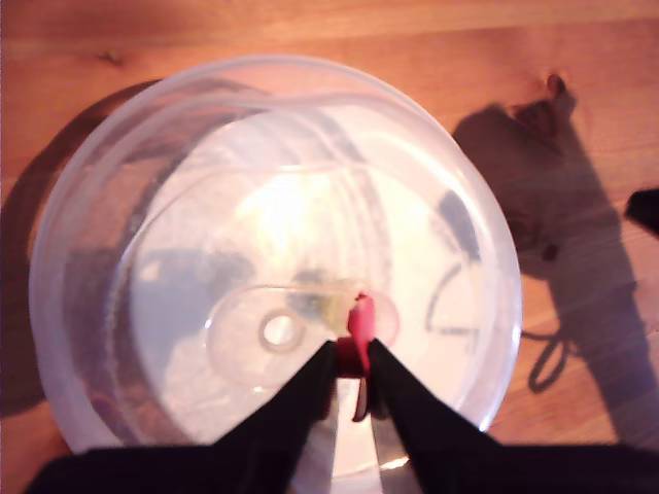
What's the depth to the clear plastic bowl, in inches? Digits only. 7.4
